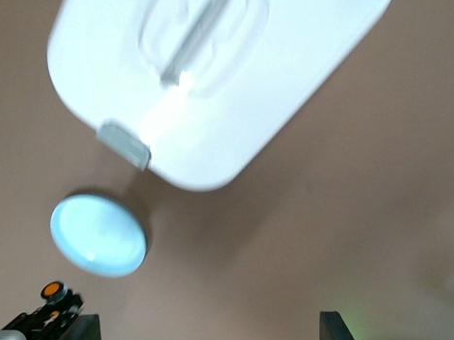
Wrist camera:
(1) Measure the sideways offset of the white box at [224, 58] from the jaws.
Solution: 0.2 cm to the right.
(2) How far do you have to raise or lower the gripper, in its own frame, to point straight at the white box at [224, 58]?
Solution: 15.7 cm up.
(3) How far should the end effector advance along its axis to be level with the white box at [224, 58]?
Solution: 21.1 cm.
